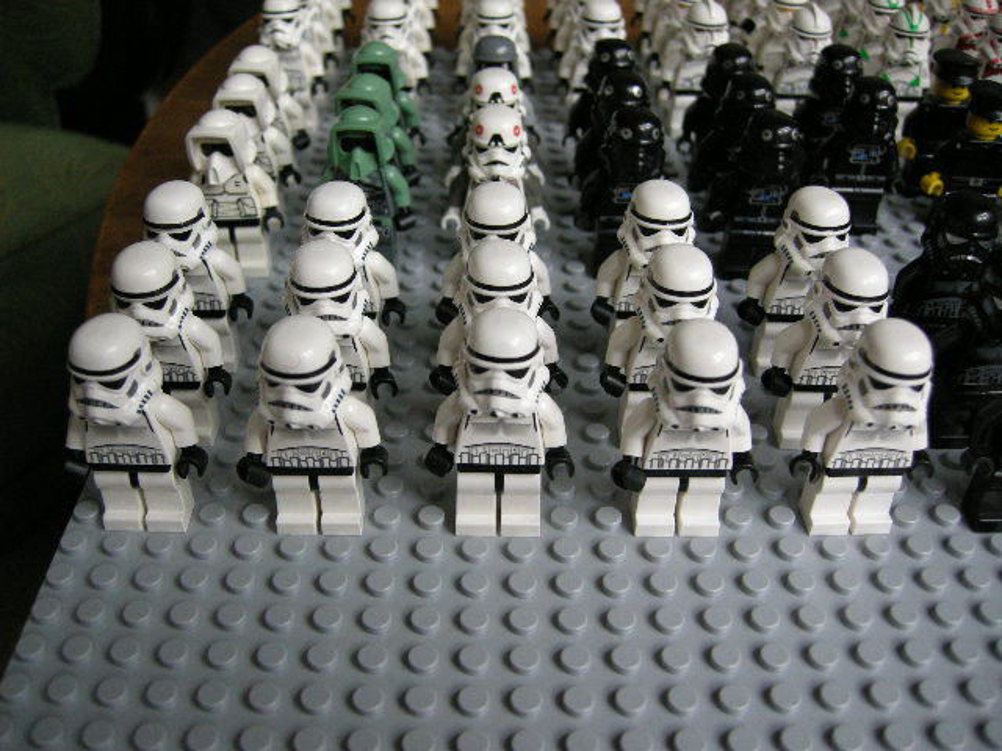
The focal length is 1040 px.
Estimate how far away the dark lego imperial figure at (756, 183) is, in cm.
24.7
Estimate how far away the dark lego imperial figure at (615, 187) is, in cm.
24.7
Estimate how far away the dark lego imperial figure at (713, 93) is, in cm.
28.9
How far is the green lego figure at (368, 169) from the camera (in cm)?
24.9
